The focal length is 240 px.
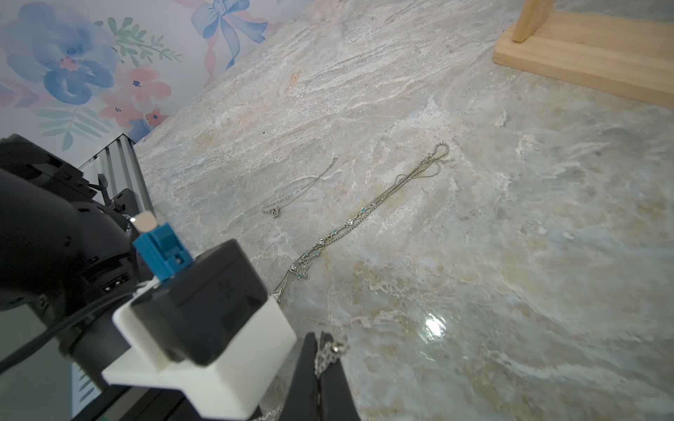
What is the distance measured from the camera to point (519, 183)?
21.8cm

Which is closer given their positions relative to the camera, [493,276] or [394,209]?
[493,276]

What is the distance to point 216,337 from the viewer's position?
0.069 metres

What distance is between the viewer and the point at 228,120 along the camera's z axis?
428 millimetres

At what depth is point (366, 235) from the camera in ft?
0.788

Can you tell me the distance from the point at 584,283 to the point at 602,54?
0.231 meters

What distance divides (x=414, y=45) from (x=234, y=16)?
0.431 meters

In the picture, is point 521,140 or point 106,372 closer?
point 106,372

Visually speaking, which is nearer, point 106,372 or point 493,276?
point 106,372

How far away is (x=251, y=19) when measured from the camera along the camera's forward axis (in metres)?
0.573

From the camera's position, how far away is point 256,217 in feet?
0.975

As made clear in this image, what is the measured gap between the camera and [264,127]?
38.4cm

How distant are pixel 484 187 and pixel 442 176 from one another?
0.038m

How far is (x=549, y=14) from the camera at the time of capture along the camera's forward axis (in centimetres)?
27.8

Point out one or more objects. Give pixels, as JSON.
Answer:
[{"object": "necklace", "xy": [330, 351]}]

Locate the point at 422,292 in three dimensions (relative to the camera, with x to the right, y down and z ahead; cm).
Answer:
(8.5, 6.5, 20.0)

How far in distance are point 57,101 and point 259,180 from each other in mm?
464

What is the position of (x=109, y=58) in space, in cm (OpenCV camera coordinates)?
(-41.4, -27.8, 45.9)
